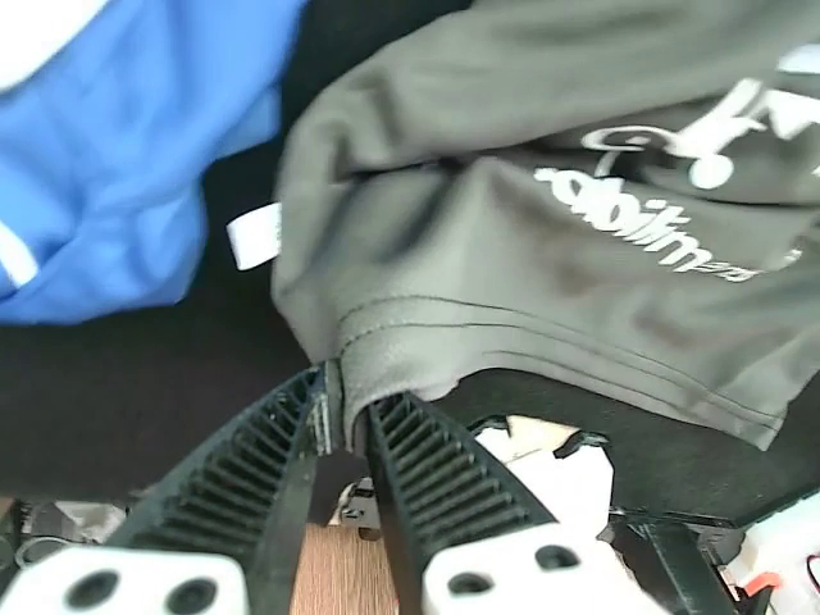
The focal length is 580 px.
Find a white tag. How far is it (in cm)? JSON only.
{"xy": [254, 233], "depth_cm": 20.3}
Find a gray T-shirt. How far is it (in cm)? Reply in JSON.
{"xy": [565, 191], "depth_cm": 16.7}
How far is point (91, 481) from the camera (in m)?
0.26
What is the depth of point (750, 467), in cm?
32.5
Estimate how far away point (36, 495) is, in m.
0.27
